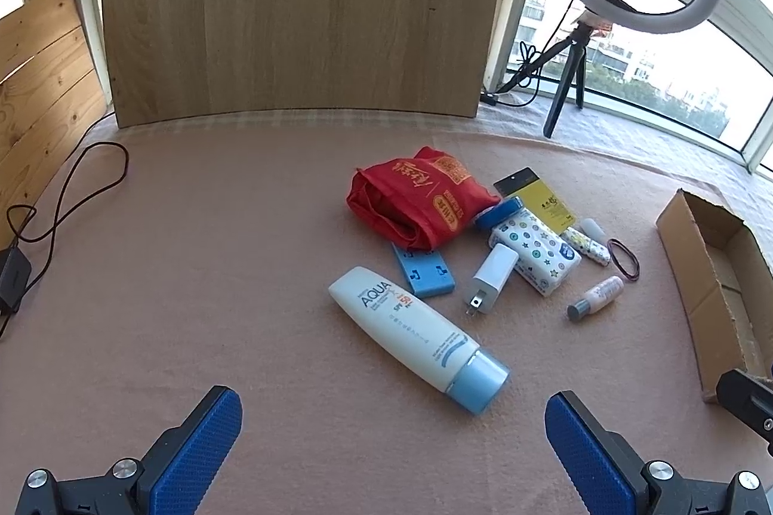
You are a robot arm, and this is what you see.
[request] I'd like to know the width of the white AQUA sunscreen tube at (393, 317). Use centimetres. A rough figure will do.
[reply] 4 cm.
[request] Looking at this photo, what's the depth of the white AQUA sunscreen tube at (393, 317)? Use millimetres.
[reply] 256 mm.
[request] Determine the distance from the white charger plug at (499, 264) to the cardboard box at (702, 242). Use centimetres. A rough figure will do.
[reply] 26 cm.
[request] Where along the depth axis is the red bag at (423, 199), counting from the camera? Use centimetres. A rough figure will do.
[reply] 31 cm.
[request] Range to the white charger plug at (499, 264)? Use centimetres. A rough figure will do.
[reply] 28 cm.
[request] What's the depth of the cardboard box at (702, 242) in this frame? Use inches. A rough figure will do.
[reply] 12 in.
